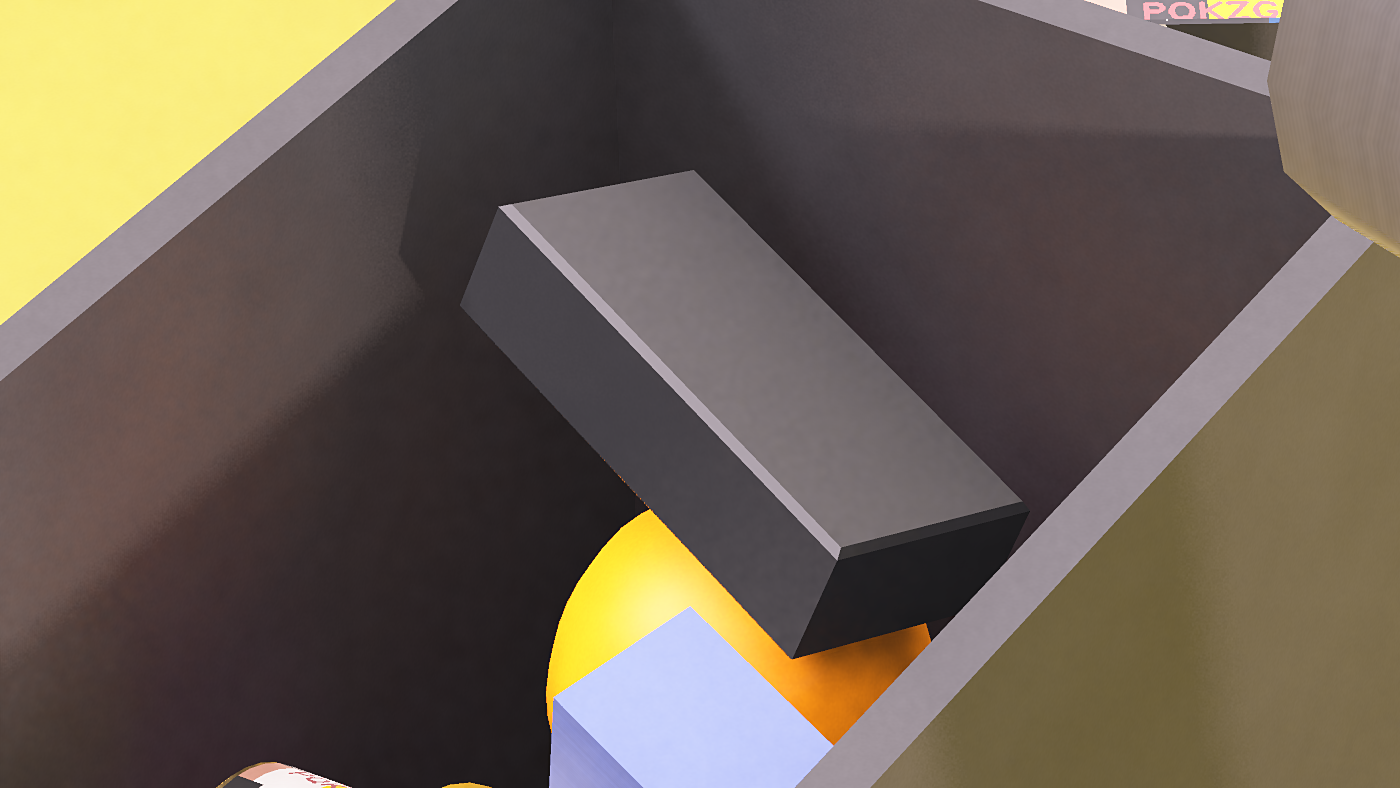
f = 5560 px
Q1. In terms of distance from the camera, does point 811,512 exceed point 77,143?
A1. no

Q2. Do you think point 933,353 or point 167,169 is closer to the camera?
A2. point 933,353

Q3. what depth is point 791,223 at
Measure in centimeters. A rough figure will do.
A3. around 114 cm

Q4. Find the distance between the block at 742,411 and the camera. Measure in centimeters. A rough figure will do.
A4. around 102 cm

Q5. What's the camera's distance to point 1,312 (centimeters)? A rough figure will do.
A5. around 138 cm

